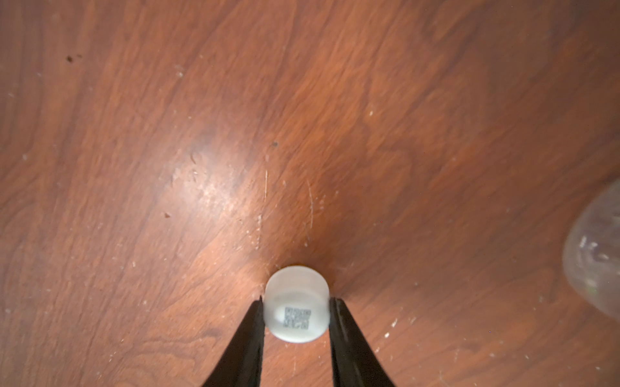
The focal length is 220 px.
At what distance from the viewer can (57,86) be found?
0.076 metres

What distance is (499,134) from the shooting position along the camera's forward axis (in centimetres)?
7.8

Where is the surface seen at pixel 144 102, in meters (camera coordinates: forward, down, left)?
(0.077, -0.029, 0.055)

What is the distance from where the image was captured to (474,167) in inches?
3.23

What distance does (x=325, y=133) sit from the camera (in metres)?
0.079

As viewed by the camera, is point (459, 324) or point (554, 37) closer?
point (554, 37)

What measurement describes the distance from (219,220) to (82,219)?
0.060 m

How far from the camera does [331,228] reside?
3.56 inches

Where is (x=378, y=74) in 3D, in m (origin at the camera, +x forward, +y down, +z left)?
(0.072, -0.036, -0.027)

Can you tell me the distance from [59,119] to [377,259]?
5.28 inches

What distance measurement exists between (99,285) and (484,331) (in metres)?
0.195

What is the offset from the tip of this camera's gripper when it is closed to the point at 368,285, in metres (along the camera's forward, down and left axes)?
(0.005, -0.009, -0.032)

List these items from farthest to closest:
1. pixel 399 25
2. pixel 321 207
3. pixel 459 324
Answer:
pixel 459 324
pixel 321 207
pixel 399 25

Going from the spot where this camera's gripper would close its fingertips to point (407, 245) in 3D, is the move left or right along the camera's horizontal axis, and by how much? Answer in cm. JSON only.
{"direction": "right", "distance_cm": 4.6}

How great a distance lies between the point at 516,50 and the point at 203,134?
0.351ft

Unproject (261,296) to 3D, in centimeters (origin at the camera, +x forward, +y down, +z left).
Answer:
(10.4, 4.8, 1.8)

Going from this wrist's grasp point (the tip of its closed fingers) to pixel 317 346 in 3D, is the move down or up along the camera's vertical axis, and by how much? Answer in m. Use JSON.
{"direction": "down", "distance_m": 0.027}

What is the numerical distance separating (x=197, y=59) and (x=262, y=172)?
4.1 cm

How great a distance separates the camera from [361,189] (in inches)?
3.35

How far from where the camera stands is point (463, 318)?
108 mm

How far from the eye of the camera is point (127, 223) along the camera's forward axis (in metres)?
0.094

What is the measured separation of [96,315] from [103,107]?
4.05 inches

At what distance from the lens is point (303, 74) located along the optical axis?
2.86 inches

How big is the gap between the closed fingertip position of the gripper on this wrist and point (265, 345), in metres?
0.040

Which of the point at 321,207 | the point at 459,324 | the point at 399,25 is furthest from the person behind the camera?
the point at 459,324

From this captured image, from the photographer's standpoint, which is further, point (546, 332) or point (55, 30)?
point (546, 332)

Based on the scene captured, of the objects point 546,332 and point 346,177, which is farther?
point 546,332
